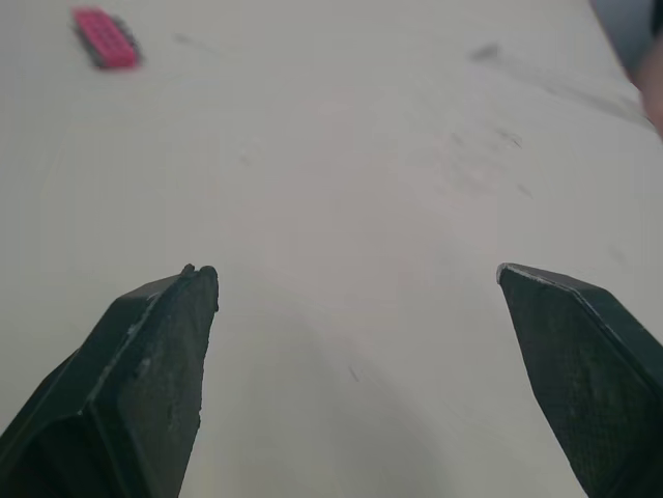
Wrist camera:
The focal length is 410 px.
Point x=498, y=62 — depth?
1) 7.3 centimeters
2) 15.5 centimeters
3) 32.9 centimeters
3
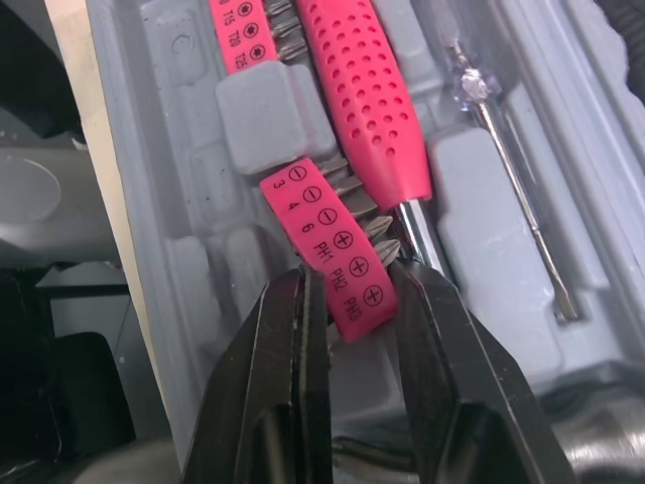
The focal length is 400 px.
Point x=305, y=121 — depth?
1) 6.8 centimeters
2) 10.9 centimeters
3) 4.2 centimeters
2
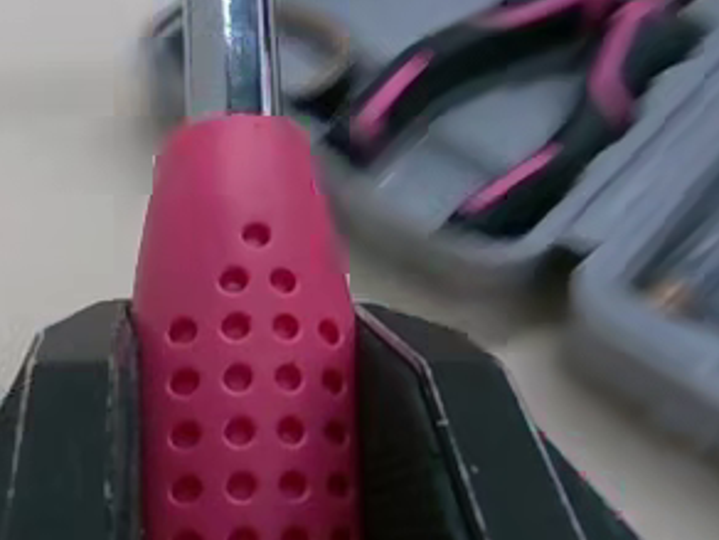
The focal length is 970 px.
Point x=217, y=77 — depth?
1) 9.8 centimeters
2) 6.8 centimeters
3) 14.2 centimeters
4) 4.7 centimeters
1
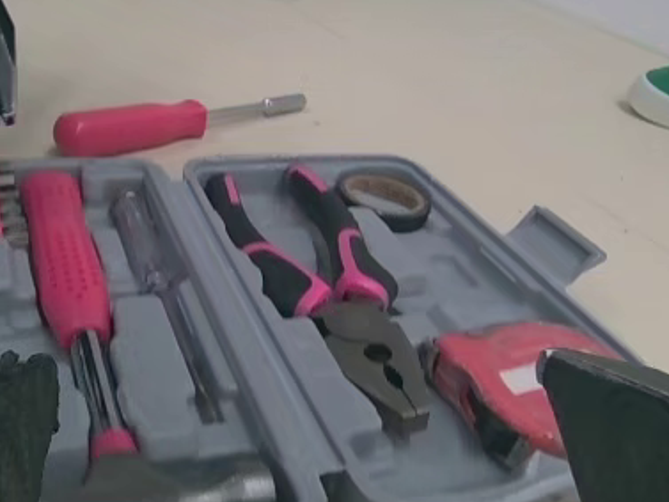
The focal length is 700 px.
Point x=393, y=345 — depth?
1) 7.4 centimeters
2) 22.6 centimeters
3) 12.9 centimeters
2
